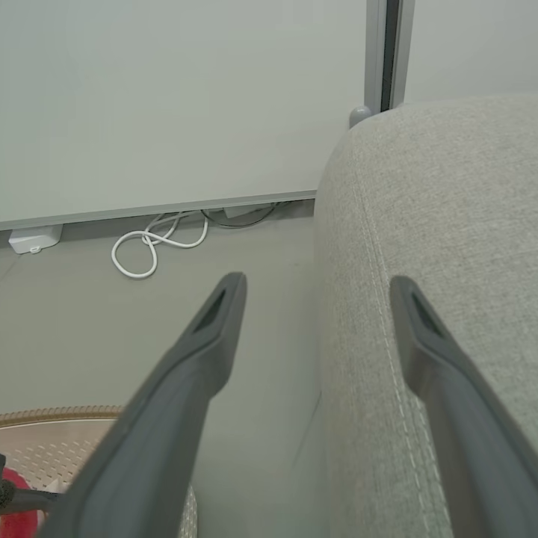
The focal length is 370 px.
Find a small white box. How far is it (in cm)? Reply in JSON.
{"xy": [35, 238], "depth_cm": 77.0}
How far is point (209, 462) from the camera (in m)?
0.45
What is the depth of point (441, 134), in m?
0.28
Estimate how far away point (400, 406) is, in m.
0.16
